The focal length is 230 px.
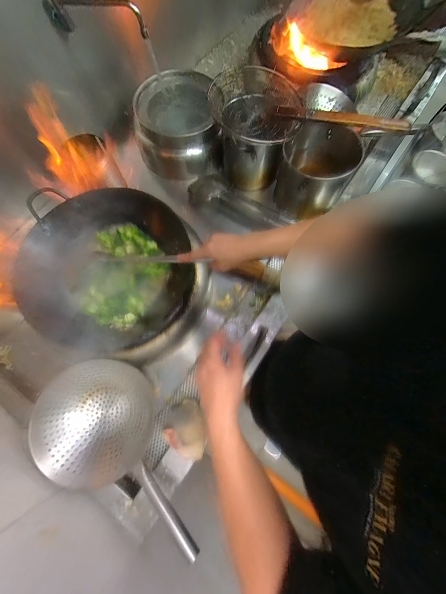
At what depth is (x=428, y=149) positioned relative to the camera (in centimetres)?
71.1

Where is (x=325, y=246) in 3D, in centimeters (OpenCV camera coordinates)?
(19.1, -9.4, 41.9)

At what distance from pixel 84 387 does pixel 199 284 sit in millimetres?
434

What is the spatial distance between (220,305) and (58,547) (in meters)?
0.654

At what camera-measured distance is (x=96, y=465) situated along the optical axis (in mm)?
584

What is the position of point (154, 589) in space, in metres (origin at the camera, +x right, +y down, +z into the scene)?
(-0.156, 0.662, 0.510)

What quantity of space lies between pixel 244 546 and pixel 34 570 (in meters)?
0.441

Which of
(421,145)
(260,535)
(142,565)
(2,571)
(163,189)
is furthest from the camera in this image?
(163,189)

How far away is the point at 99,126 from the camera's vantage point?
3.456 ft

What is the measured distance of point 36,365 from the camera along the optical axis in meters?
0.716

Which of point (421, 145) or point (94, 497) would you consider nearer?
point (94, 497)

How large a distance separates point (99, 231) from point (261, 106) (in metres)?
0.695

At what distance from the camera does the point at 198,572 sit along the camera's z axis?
0.585 metres

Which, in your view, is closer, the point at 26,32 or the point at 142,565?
the point at 142,565

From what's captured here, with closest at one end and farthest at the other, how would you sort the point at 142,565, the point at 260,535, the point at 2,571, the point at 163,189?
the point at 260,535
the point at 2,571
the point at 142,565
the point at 163,189

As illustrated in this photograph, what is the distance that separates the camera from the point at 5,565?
1.296ft

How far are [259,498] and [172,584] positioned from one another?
49.9 centimetres

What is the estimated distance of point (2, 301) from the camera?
53.0 centimetres

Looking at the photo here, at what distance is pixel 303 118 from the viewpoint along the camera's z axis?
0.712 m

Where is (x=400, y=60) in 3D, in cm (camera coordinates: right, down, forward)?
(80.7, -107.4, 102.3)

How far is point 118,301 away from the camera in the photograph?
604 mm

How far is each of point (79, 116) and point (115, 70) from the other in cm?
26.7

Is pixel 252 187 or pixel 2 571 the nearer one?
pixel 2 571
